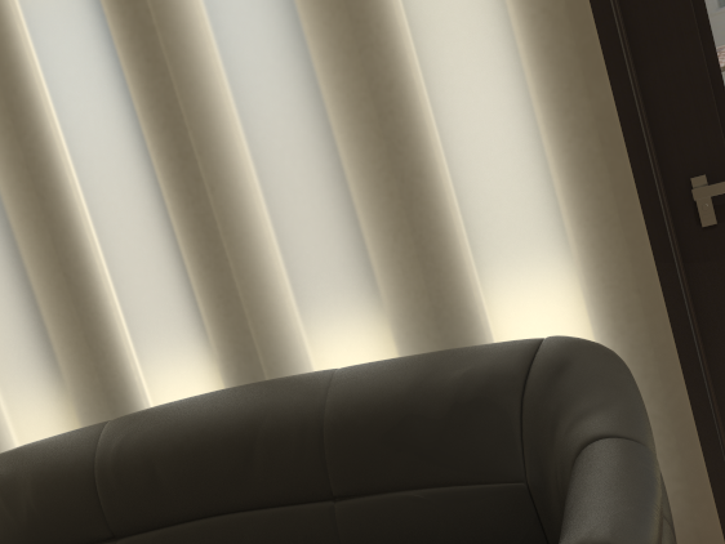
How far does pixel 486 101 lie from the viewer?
3072 millimetres

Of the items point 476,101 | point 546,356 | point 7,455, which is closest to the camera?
point 546,356

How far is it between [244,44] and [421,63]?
50 centimetres

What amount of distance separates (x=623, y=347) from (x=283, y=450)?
95 cm

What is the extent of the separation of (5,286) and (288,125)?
42.6 inches

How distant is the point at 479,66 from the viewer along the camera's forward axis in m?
3.06

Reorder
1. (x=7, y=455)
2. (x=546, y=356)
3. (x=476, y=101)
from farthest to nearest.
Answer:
1. (x=7, y=455)
2. (x=476, y=101)
3. (x=546, y=356)

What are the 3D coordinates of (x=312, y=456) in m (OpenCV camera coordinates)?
(-0.13, 0.48, 2.94)

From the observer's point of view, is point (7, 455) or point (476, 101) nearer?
point (476, 101)

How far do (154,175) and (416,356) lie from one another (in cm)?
97

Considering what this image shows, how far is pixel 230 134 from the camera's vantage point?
3275 mm

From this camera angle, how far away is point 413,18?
3080 mm

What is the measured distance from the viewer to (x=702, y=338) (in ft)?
10.1

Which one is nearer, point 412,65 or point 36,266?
point 412,65

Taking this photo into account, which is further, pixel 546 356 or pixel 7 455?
pixel 7 455

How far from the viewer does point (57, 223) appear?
3.48m

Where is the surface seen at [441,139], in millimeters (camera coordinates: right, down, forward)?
(211, -353, 3123)

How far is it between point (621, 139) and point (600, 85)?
0.15 metres

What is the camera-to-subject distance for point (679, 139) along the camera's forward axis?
3009mm

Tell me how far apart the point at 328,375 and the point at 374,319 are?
10.7 inches

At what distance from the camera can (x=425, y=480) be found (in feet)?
9.39

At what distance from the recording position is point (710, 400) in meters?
3.09

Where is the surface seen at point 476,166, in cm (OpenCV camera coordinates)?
(30, -28, 311)
